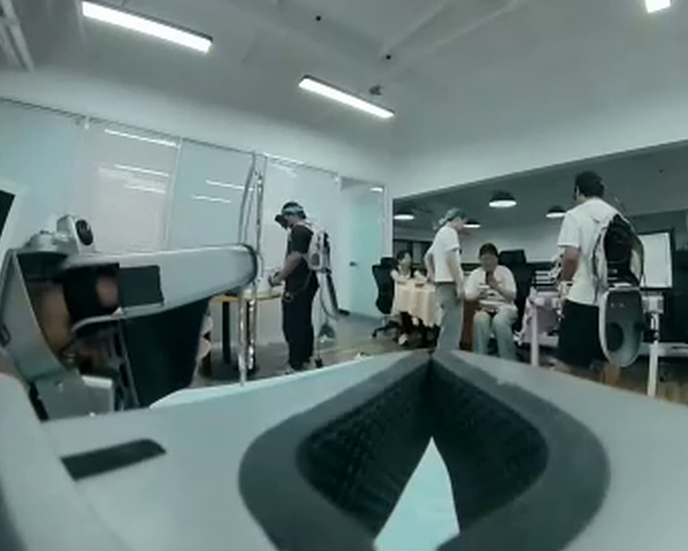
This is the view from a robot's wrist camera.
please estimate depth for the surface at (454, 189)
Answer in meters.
3.983 meters from the camera.
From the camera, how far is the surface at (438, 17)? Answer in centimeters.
245.9 centimeters or so.
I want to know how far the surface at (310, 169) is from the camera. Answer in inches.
Around 167.2 inches.
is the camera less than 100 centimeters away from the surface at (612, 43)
No
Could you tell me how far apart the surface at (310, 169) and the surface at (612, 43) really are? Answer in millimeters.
Around 4192 millimeters, point to point.
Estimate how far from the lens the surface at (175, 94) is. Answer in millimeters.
Its depth is about 3252 millimeters.
